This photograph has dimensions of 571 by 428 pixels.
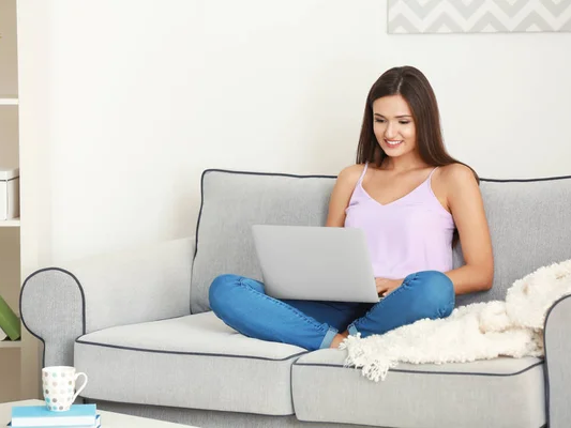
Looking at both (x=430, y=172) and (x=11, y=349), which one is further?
(x=11, y=349)

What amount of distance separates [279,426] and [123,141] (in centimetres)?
215

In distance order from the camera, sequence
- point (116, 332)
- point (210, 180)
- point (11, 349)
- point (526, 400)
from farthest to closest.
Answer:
point (11, 349) > point (210, 180) > point (116, 332) > point (526, 400)

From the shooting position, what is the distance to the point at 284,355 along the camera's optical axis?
377 centimetres

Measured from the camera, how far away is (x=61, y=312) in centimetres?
416

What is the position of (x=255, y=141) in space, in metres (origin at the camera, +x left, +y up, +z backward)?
(0.10, 0.25, -5.58)

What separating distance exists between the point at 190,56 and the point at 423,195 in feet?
4.72

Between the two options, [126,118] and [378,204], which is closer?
[378,204]

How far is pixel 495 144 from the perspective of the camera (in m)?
5.28

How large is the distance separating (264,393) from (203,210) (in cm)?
130

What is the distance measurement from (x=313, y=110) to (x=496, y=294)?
1.33 meters

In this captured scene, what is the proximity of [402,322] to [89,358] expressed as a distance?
0.79 metres

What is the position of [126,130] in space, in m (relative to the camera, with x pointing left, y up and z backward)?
(0.57, 0.30, -5.71)

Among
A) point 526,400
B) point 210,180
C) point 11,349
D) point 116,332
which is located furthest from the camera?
point 11,349

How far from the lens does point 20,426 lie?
9.77 feet

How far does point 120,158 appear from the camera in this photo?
225 inches

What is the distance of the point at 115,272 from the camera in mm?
4387

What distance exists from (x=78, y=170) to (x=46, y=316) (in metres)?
1.63

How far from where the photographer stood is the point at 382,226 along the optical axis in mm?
4498

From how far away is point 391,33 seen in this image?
5320 millimetres

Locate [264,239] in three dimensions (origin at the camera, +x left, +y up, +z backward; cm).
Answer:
(5, -6, -398)

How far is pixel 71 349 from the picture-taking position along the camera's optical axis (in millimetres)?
4170
